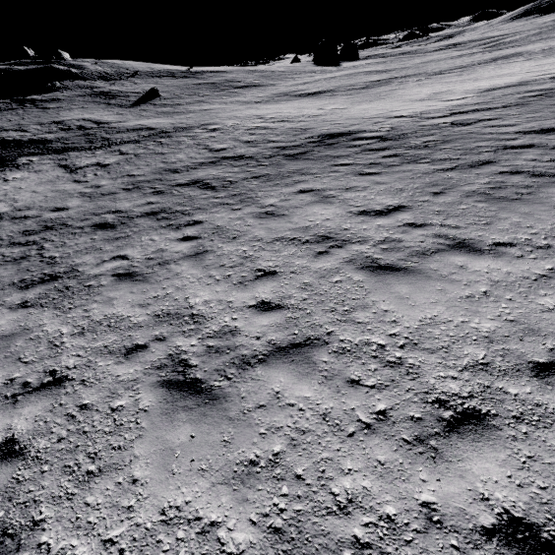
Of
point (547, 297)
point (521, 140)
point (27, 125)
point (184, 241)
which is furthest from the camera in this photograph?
point (27, 125)

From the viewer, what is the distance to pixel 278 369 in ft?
14.9

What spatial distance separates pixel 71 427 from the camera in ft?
14.0

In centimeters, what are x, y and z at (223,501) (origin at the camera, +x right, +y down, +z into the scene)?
(-55, 228, 329)

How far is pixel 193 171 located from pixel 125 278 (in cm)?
869

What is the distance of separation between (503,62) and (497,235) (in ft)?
122

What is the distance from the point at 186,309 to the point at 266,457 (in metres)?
3.26

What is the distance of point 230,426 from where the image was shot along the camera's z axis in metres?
3.94

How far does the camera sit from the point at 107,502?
3.43m

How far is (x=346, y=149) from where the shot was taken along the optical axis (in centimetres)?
1376

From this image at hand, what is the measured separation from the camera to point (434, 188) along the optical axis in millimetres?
8884

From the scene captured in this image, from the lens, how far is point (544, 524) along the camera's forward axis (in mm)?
2821

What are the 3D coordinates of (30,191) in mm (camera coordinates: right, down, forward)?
(-12284, -4304, 15131)

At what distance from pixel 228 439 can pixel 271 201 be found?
7681 mm

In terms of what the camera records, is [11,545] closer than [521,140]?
Yes

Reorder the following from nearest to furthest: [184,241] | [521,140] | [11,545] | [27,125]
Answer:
[11,545]
[184,241]
[521,140]
[27,125]

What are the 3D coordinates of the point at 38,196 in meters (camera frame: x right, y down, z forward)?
(-11.27, -3.85, 14.36)

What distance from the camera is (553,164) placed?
9.02m

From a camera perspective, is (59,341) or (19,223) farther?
(19,223)

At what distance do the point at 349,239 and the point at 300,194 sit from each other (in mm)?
3552

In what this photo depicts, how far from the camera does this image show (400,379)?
13.6 feet

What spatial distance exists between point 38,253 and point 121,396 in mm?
7308

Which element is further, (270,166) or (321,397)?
(270,166)
